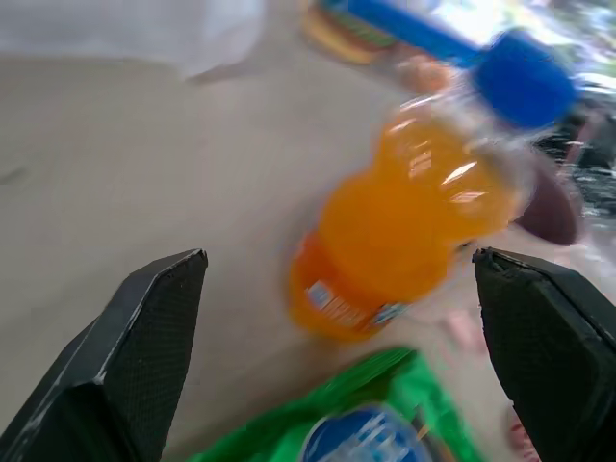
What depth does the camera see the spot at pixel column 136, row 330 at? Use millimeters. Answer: 64 mm.
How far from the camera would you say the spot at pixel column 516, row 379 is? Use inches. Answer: 3.1 in.
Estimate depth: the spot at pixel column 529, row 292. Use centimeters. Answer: 7.4 cm.
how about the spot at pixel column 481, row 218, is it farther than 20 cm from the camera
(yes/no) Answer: No.
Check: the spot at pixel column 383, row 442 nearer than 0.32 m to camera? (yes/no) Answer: Yes.
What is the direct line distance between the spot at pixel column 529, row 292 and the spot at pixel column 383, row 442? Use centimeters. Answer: 10.2 cm.
